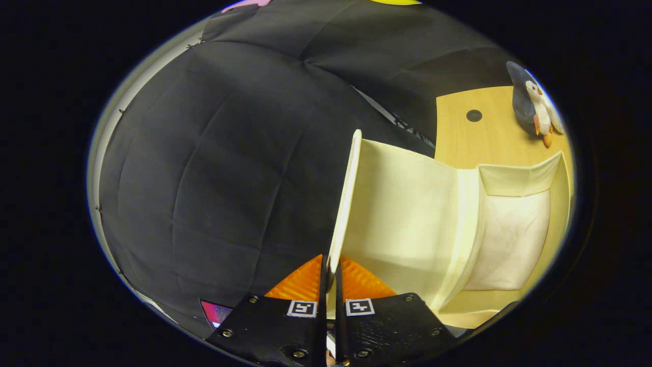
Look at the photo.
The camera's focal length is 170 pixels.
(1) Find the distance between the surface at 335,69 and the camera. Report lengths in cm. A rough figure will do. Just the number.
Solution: 57
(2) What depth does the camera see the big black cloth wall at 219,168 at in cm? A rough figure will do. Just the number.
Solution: 50
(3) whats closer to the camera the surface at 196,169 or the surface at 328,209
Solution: surface at 196,169
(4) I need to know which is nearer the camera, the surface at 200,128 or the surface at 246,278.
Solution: surface at 200,128
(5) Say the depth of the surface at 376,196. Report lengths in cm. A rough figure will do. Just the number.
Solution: 18
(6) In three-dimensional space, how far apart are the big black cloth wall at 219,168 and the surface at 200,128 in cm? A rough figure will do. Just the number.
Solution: 20
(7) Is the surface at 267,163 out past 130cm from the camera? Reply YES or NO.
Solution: NO
